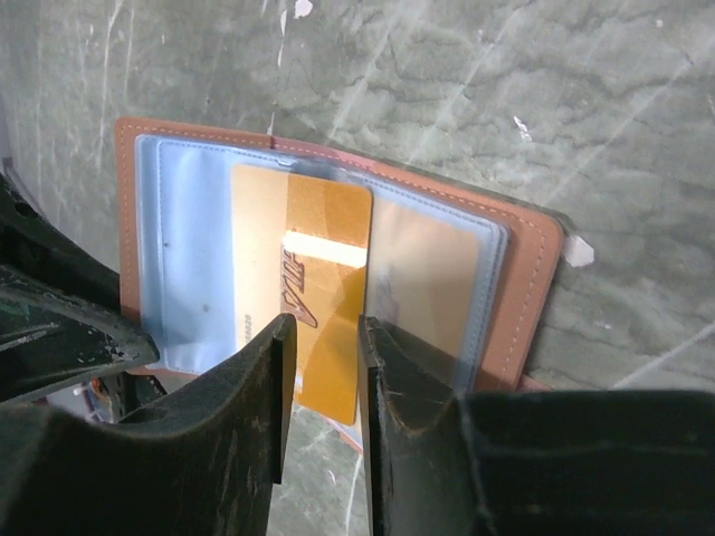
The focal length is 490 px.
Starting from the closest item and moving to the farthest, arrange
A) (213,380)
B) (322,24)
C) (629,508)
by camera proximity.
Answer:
(629,508)
(213,380)
(322,24)

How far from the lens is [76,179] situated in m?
0.382

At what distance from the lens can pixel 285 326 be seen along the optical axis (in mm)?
139

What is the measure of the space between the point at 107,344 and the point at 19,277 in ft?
0.130

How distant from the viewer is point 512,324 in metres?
0.119

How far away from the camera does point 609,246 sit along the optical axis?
0.103m

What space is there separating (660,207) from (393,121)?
2.80 inches

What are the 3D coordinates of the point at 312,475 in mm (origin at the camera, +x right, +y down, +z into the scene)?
(-20, 91, 213)

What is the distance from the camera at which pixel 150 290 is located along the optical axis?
186 mm

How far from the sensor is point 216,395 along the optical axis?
3.34 inches

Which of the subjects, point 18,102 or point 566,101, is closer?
point 566,101

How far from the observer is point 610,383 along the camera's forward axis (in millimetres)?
109

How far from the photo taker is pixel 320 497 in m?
0.213

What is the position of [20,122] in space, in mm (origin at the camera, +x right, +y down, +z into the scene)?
(-348, -151, 487)

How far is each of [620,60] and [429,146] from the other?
4.9 cm

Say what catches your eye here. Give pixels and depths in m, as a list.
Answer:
- orange-gold credit card (305, 280): 0.162 m

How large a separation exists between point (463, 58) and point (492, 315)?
6.3 cm

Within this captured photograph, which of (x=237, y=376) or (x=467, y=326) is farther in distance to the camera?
(x=467, y=326)
